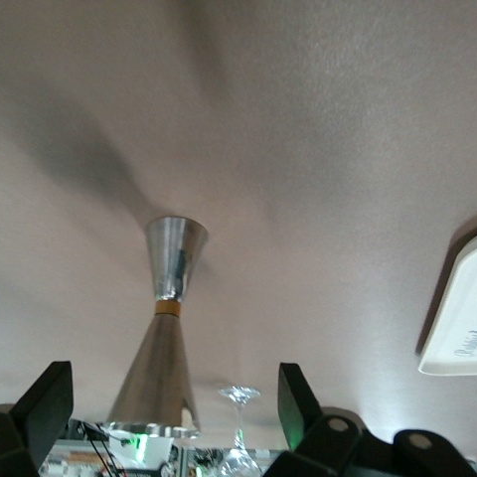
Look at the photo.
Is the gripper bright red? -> No, it's black.
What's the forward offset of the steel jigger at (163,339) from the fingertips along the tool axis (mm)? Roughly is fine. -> 34 millimeters.
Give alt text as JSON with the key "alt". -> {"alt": "Gripper view of a metal jigger and a clear stemmed glass on a pale surface"}
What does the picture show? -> A robot's black gripper faces a pale surface holding a metal double-cone jigger, a clear stemmed glass and a white object at the right edge.
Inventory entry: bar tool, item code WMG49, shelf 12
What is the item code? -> The item code is WMG49.
